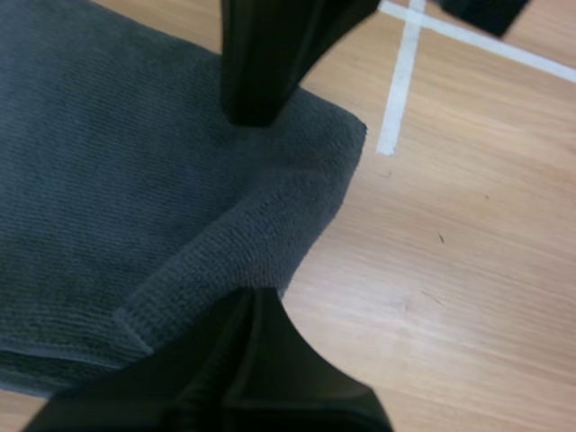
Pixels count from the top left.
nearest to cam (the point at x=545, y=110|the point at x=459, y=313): point at x=459, y=313
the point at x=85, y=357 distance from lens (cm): 12.5
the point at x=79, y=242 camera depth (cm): 14.2
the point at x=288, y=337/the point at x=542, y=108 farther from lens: point at x=542, y=108
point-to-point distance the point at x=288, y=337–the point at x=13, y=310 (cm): 10.9
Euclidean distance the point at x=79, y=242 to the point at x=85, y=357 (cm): 4.5
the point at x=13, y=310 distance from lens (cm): 12.7
